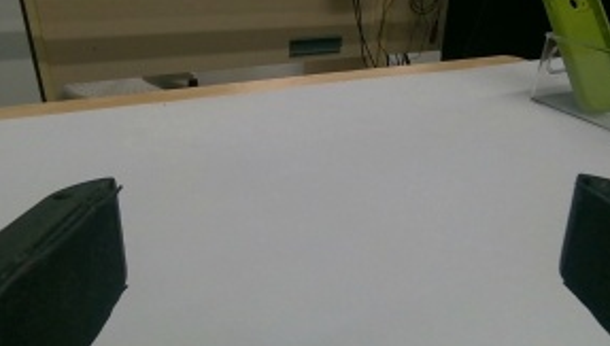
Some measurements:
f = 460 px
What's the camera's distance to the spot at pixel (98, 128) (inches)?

15.5 inches

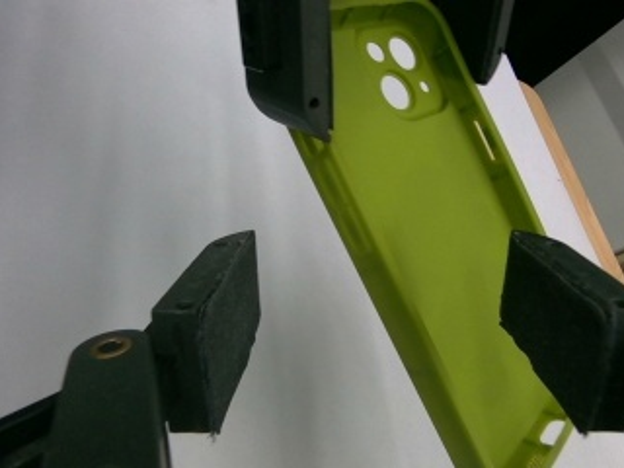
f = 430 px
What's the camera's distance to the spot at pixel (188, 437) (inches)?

6.7 inches

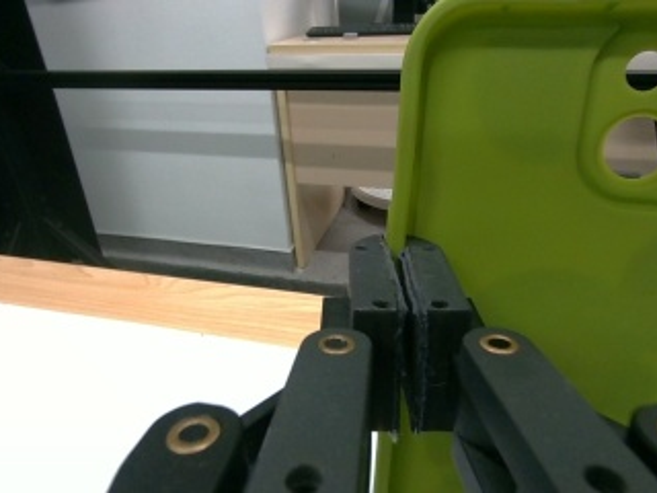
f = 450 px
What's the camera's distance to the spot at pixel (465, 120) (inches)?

4.2 inches

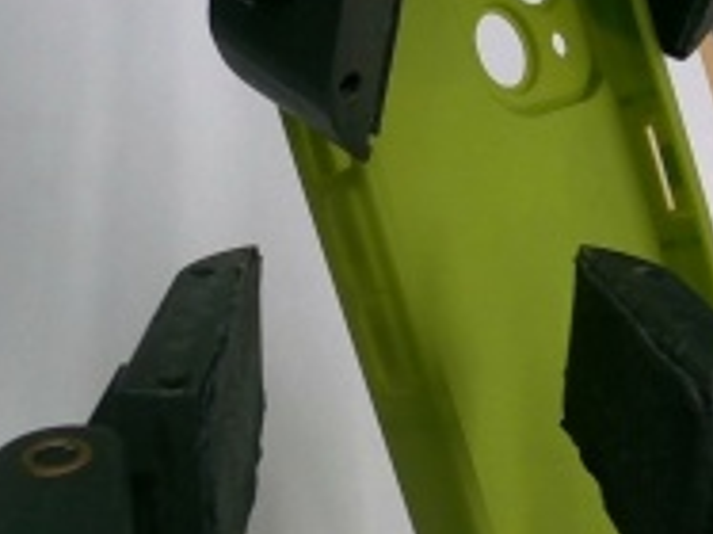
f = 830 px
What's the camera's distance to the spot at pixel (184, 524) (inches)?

2.7 inches

